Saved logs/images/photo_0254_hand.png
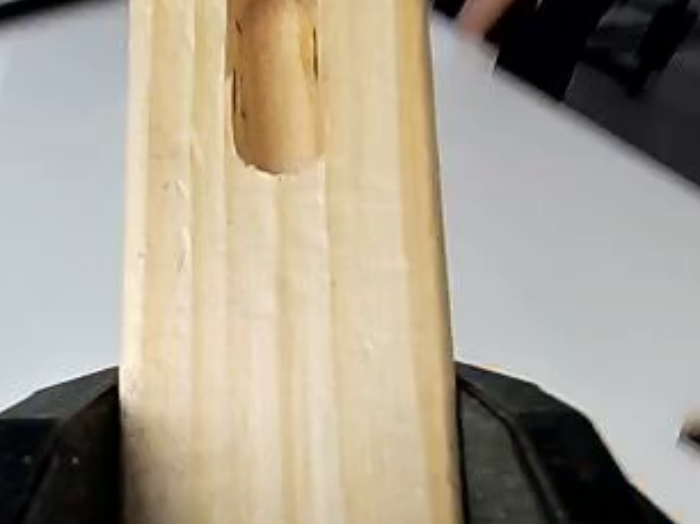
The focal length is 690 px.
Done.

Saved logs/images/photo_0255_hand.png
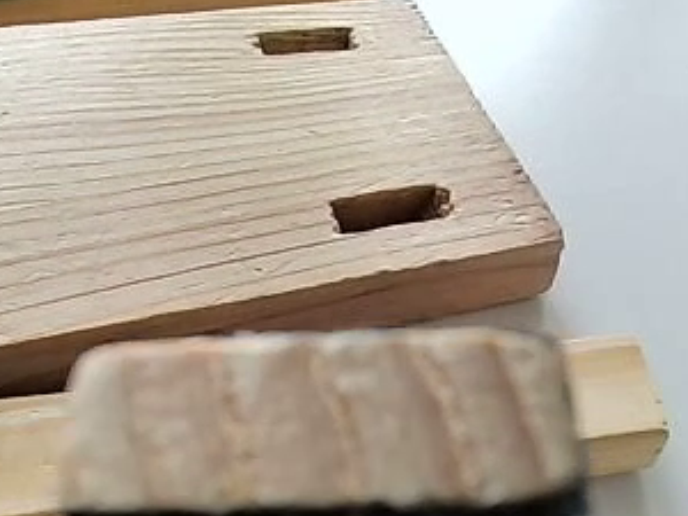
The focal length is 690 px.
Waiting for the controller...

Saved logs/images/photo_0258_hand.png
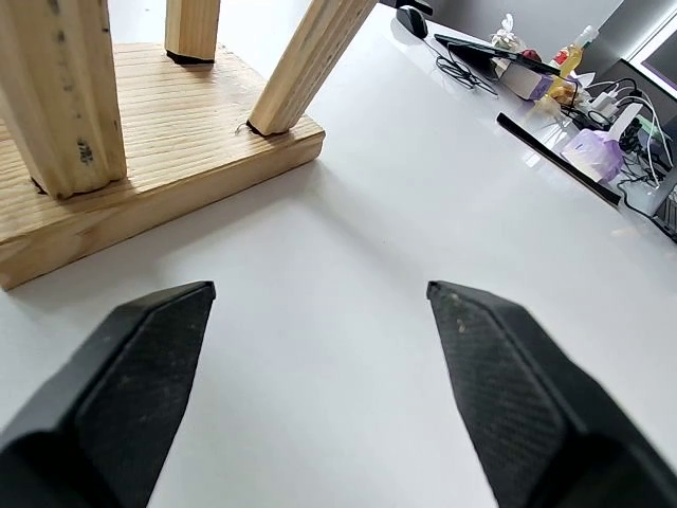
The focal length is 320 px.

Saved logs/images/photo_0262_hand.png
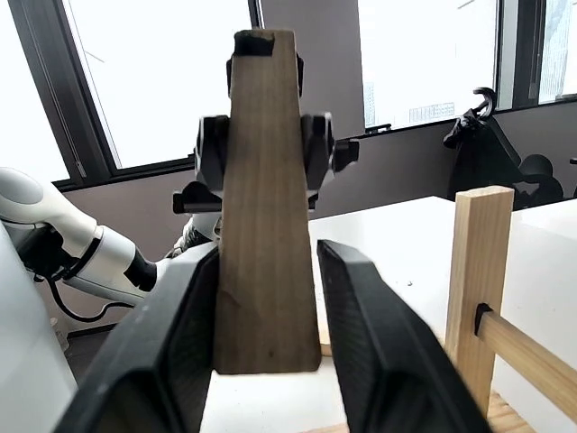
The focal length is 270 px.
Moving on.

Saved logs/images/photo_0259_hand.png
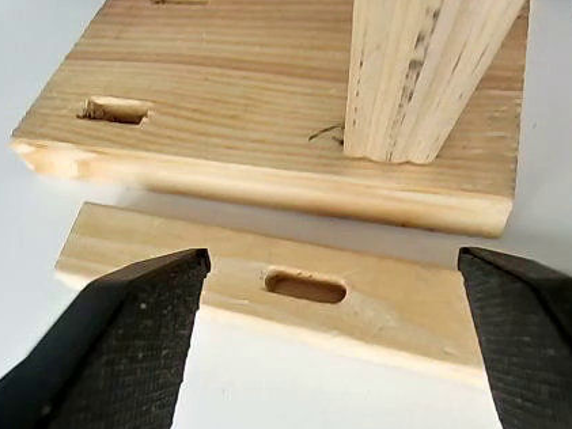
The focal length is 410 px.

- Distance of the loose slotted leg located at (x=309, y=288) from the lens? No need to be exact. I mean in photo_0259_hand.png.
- 6 inches
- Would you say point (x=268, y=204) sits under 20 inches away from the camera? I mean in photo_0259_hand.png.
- Yes
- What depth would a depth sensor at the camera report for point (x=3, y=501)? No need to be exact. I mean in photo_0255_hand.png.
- 5 inches
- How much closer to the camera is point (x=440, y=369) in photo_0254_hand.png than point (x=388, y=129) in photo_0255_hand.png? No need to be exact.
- 4 inches
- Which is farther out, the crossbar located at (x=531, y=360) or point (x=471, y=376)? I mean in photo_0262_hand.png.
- Point (x=471, y=376)
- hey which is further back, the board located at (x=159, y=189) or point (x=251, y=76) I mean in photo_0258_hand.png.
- Point (x=251, y=76)
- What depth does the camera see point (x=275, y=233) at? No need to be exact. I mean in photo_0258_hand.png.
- 8 inches
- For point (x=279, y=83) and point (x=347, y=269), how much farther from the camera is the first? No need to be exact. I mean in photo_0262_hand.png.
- 3 inches
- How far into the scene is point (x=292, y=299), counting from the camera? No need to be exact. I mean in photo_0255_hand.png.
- 6 inches
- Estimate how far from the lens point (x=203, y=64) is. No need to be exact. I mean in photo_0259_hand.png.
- 8 inches
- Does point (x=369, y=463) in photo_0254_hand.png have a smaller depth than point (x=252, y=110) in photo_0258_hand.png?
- Yes
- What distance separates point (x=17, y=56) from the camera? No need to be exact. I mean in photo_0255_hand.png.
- 8 inches
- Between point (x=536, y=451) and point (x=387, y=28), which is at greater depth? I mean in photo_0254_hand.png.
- Point (x=387, y=28)
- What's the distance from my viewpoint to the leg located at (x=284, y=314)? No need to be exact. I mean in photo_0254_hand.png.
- 3 inches
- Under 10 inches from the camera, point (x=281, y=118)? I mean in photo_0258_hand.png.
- Yes
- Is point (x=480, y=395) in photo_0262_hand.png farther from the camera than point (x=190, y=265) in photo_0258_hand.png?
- Yes
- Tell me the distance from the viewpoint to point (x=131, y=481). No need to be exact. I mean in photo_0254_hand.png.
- 3 inches
